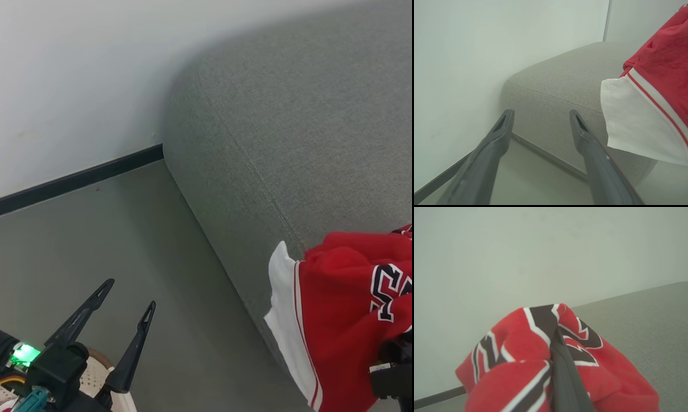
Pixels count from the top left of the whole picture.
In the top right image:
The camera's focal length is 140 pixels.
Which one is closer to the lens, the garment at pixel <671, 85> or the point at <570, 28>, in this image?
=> the garment at pixel <671, 85>
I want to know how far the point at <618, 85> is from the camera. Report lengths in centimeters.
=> 23.5 centimetres
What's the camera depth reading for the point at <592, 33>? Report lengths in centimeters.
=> 137.3 centimetres
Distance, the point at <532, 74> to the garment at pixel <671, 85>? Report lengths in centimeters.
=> 40.6 centimetres
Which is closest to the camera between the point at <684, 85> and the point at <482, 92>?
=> the point at <684, 85>
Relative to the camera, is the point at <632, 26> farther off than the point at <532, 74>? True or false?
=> true
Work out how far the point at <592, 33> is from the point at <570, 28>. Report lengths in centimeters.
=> 50.0 centimetres
